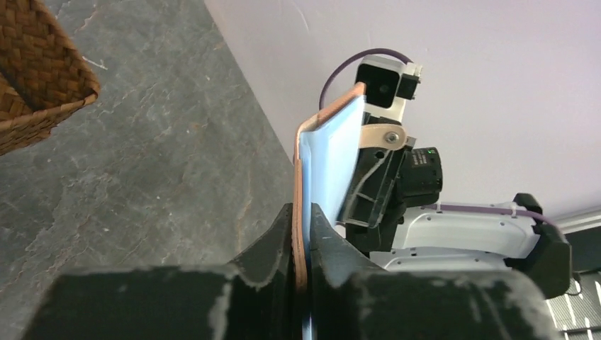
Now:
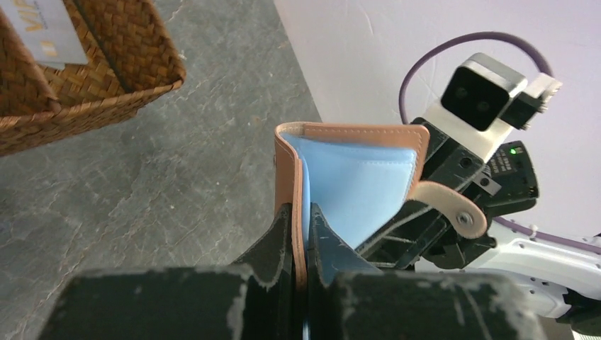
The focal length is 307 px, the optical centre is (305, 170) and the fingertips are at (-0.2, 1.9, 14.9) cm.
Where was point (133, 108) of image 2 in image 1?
[41, 128]
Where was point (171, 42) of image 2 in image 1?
[78, 53]
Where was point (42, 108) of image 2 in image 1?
out of view
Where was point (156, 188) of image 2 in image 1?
[85, 212]
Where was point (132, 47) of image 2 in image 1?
[32, 61]
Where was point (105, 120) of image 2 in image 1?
[8, 145]
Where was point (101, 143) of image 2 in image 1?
[8, 171]
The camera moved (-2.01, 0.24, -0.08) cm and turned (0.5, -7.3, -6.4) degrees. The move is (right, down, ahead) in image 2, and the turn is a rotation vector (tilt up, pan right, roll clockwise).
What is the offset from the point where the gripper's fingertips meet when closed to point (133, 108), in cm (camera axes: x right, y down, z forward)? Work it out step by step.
Match in image 1: (41, 128)
Lens distortion: small
With the camera's turn undone = (41, 128) rotated by (-0.5, 7.3, 6.4) degrees = (108, 110)
Disparity in x = 108 - 133 = -25 px
Pixels from centre = 108 - 305 = -197 px
Depth = (focal length * move right - pixels from centre * move ahead) / disparity = (307 * (-2.01) - (-197) * (-0.08)) / (-25) = (-617.07 - 15.76) / (-25) = -632.83 / (-25) = 25.3 cm
Right of the camera: about -14.3 cm
Down from the camera: about -5.2 cm
Offset = (right, down, depth) - fingertips = (-14.3, -5.2, 25.3) - (-0.2, 1.9, 14.9) = (-14.1, -7.1, 10.4) cm
Would the fingertips close on that exact spot? no
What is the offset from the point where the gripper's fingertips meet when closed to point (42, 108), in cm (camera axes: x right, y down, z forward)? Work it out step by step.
Match in image 1: out of view, so can't triangulate
Depth: about 17.0 cm
Right of the camera: about -14.7 cm
Down from the camera: about -3.5 cm
Offset = (right, down, depth) - fingertips = (-14.7, -3.5, 17.0) - (-0.2, 1.9, 14.9) = (-14.5, -5.4, 2.1) cm
Would the fingertips close on that exact spot? no
